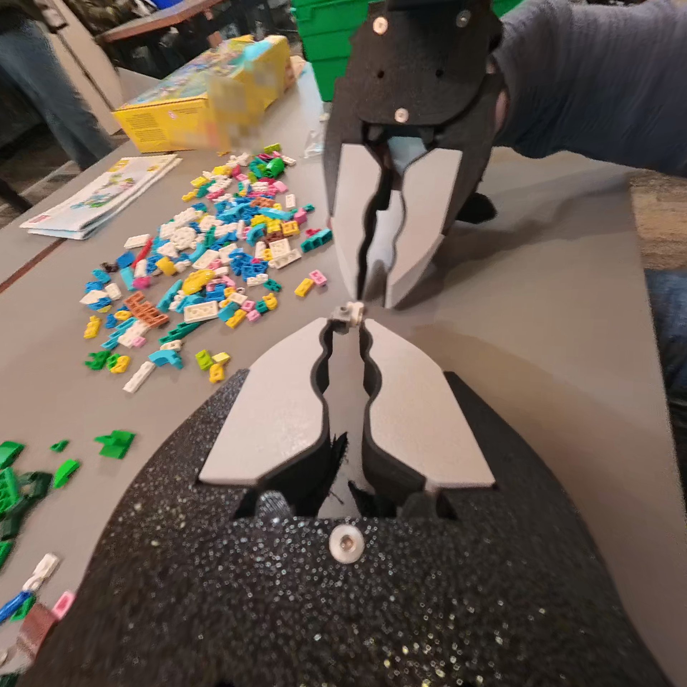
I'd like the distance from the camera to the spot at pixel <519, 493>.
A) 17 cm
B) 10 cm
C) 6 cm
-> C
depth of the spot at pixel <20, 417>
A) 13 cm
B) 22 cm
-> B
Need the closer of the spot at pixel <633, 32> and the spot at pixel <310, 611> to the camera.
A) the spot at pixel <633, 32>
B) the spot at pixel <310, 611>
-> B
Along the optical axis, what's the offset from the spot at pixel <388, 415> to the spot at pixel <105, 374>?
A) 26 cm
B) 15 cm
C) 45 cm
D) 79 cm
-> B
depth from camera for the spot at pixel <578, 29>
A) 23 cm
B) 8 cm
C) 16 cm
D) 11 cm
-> C
